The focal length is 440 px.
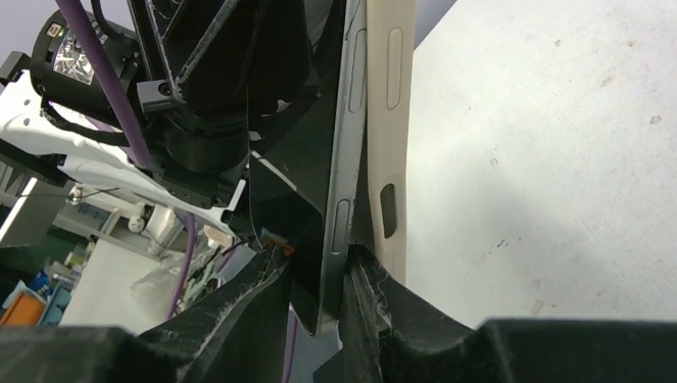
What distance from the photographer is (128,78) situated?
0.226 m

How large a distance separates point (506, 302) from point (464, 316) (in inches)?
1.52

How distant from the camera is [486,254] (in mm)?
359

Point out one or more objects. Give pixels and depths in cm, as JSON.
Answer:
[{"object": "dark-screened phone", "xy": [341, 185], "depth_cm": 10.6}]

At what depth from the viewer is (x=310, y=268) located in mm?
121

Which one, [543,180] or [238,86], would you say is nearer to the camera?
[238,86]

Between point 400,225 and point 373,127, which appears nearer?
point 373,127

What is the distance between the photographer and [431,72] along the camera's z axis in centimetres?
56.4

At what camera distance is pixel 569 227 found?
1.017 ft

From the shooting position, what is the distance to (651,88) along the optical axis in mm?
307

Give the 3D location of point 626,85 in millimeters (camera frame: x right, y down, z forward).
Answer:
(207, -76, 324)

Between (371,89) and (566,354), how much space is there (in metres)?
0.070

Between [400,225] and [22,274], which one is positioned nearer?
[400,225]

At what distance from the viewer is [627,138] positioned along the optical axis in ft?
1.000

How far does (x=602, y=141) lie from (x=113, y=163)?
40.8 cm

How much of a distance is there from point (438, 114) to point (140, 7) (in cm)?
38.8

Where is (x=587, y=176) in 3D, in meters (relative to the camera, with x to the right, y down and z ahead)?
(0.175, -0.011, 0.317)

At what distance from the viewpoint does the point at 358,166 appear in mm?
108
